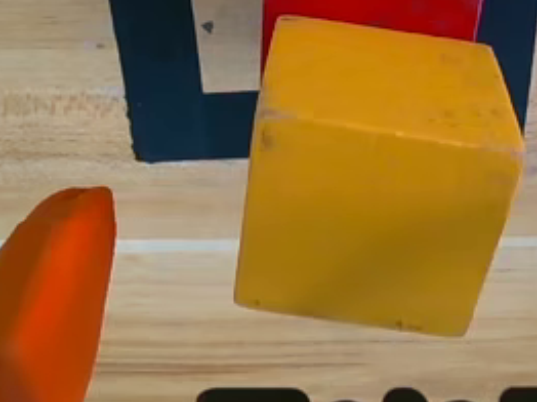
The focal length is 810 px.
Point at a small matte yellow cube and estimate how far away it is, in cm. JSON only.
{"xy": [388, 140], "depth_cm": 11.7}
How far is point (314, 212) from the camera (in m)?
0.124
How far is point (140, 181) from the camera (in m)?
0.221
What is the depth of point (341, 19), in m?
0.147
